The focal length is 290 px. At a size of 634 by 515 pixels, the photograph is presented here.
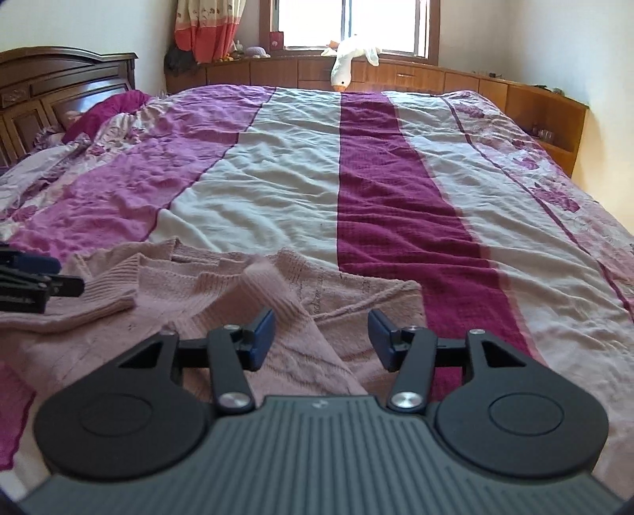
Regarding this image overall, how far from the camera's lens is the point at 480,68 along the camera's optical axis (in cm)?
211.1

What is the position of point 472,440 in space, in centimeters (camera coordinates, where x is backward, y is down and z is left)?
(-4.1, 3.7, -2.8)

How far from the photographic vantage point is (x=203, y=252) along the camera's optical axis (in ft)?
1.116

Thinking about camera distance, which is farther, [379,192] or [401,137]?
[401,137]

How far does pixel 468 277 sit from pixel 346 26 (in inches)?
107.40

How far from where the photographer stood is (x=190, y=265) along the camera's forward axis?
31.6 cm

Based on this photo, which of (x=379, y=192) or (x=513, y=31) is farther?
(x=513, y=31)

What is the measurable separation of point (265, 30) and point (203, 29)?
0.582 meters

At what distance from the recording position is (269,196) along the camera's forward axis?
466 millimetres

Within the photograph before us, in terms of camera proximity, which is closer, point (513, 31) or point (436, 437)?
point (436, 437)

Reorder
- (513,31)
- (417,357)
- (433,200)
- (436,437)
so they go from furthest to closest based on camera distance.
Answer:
(513,31)
(433,200)
(417,357)
(436,437)

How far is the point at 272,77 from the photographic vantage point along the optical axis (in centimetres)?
201.4

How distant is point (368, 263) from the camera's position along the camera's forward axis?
1.069ft

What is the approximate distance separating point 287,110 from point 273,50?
73.38 inches

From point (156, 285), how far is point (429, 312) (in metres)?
0.289

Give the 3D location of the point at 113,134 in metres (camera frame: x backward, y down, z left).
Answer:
(-0.887, -0.430, 0.820)

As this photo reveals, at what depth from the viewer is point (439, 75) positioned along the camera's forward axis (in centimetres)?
188.8

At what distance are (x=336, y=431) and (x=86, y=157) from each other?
44.57 inches

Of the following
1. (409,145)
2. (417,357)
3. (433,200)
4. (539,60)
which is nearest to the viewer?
(417,357)

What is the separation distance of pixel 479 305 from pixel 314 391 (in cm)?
18.4

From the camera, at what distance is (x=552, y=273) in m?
0.288

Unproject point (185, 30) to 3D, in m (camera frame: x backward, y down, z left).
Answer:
(-1.820, -1.820, 1.159)

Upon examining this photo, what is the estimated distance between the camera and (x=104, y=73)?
4.154 ft
